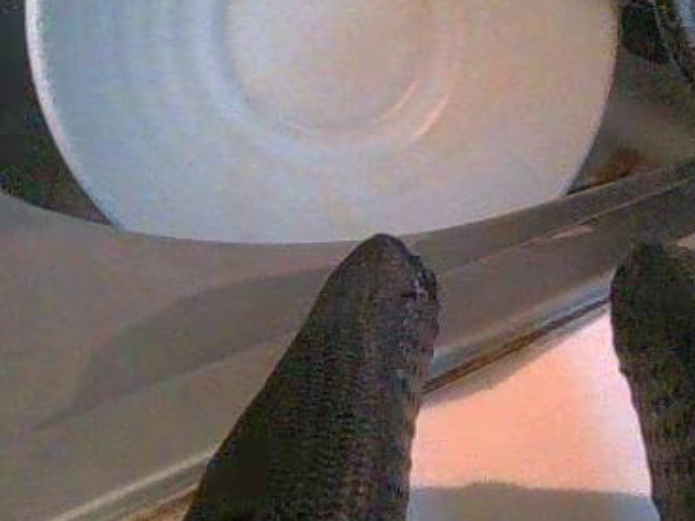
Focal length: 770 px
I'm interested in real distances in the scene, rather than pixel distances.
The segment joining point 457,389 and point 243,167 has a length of 14 cm.
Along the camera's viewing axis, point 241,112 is 24 cm out.
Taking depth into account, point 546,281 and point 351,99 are 12 cm apart.
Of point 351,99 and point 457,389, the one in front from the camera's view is point 457,389.
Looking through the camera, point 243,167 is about 24 cm away.
